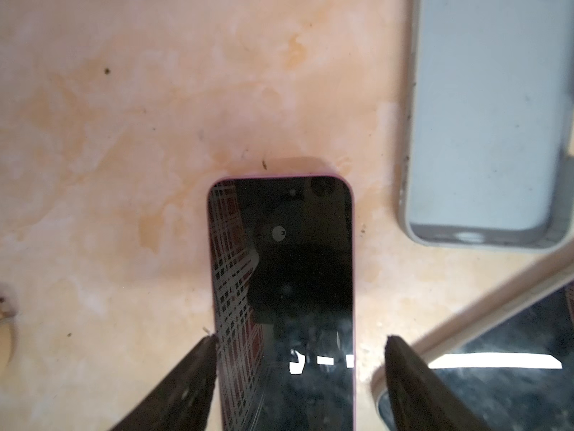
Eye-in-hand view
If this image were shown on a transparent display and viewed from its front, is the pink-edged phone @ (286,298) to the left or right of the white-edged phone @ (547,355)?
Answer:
Left.
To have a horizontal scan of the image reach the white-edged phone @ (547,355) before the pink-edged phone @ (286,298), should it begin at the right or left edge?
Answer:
Right.
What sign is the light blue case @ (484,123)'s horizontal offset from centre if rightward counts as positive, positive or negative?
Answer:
Positive.
